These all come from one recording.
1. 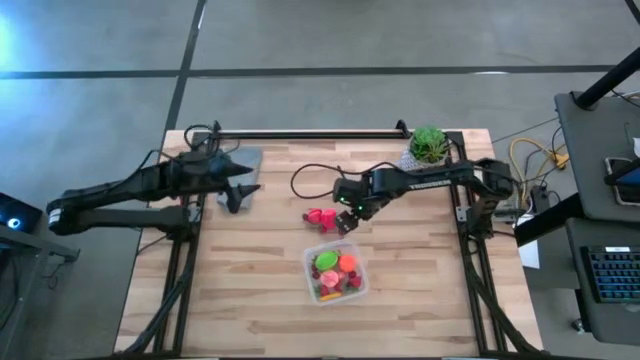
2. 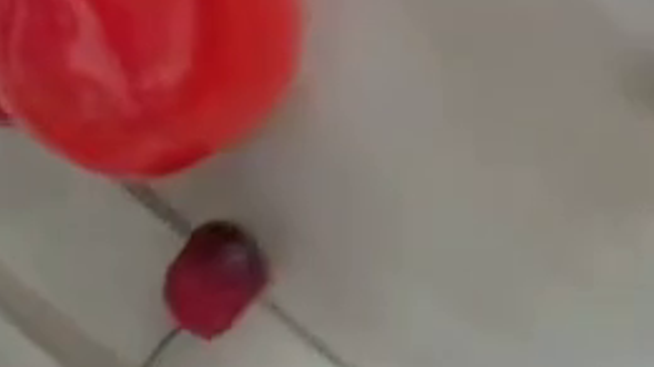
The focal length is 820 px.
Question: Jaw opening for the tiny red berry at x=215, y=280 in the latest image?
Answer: ~2.3 centimetres

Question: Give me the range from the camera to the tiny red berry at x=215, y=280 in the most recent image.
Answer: ~15.8 centimetres

